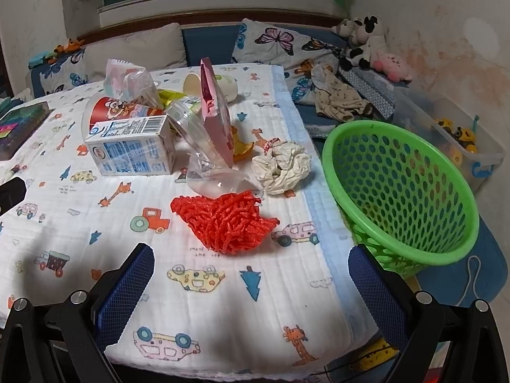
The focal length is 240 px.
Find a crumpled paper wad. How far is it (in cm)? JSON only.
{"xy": [283, 167], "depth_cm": 25.7}
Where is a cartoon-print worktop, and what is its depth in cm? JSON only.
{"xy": [211, 298], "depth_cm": 18.0}
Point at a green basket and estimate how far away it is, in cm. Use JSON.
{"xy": [402, 187], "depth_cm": 41.0}
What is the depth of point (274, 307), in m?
0.175
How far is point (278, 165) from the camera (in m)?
0.262
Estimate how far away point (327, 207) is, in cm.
25.1
